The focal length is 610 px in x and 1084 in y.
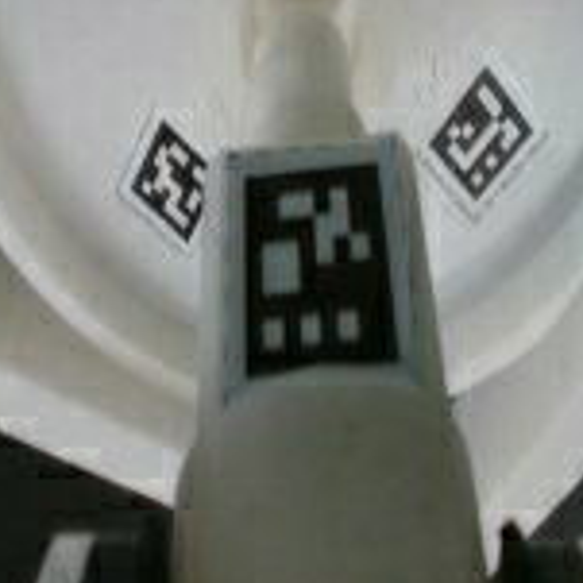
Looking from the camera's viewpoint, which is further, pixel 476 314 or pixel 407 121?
pixel 476 314

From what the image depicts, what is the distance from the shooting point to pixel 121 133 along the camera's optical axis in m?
0.175

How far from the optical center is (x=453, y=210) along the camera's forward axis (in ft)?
0.599

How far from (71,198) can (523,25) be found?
132 mm

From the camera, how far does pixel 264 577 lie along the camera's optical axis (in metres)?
0.068

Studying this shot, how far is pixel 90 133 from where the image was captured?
17.6 cm

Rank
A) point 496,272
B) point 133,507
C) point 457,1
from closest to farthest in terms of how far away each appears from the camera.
point 457,1 → point 496,272 → point 133,507

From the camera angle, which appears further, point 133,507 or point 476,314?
point 133,507

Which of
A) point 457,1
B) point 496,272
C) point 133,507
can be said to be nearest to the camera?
point 457,1

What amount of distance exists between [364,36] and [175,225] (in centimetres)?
8.5

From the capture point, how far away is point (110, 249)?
0.194 metres

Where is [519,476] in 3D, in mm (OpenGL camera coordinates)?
(74, -34, -199)

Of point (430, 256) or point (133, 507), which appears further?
point (133, 507)

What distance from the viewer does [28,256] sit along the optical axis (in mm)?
183

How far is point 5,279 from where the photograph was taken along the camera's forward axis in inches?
7.72

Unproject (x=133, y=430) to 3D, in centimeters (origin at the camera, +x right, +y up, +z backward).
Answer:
(-5.2, -2.6, -20.1)

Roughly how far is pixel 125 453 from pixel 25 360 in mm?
36

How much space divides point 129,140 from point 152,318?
4.0 cm

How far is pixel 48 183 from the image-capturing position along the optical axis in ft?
0.599

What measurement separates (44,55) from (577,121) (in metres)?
0.145

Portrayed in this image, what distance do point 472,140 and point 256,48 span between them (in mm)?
75

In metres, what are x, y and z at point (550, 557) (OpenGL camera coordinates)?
(0.033, -0.019, -0.079)

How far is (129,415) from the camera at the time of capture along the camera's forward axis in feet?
0.660
